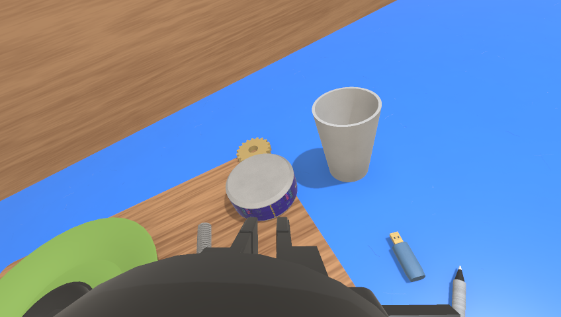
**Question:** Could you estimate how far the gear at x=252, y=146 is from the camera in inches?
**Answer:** 15.3

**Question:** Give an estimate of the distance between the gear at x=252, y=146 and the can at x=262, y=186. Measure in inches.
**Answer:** 4.4

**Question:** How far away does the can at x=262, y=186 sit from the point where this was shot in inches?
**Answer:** 11.5

